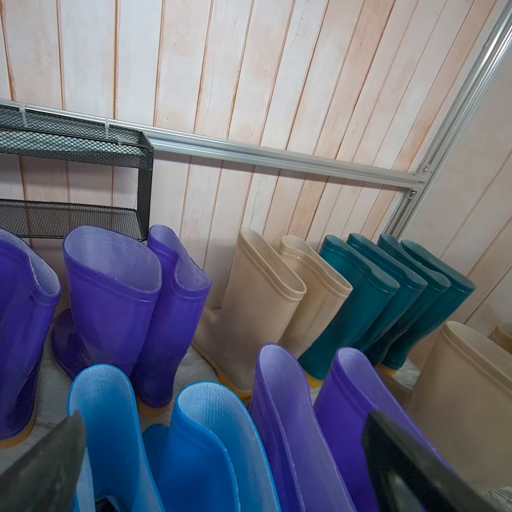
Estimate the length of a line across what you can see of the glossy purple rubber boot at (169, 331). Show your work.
Actual size ≈ 25.3 cm
Edge pixels: (160, 408), (181, 244)
Size in pixels = √((181 − 160)² + (408 − 244)²) = 165 px
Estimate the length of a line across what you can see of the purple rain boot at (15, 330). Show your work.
Actual size ≈ 27.4 cm
Edge pixels: (0, 228), (31, 428)
Size in pixels = √((31 − 0)² + (428 − 228)²) = 202 px
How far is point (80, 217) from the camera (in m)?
0.460
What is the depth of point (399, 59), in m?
0.587
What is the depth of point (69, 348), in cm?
48.5
